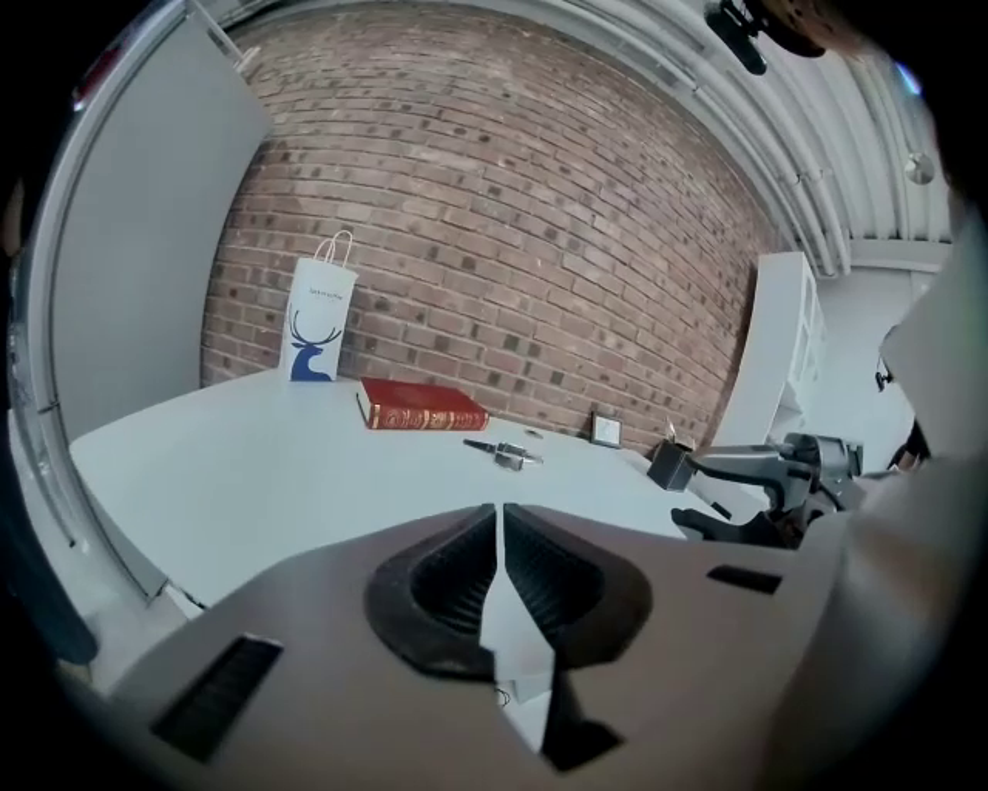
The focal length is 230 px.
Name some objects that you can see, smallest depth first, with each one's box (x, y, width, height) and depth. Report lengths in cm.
1. red hardcover book: [357, 377, 132, 54], 39.0 cm
2. metal tool: [463, 439, 80, 32], 41.6 cm
3. white paper bag: [279, 232, 78, 150], 43.2 cm
4. black pen holder: [647, 440, 46, 51], 51.0 cm
5. small black framed card: [590, 412, 32, 36], 74.6 cm

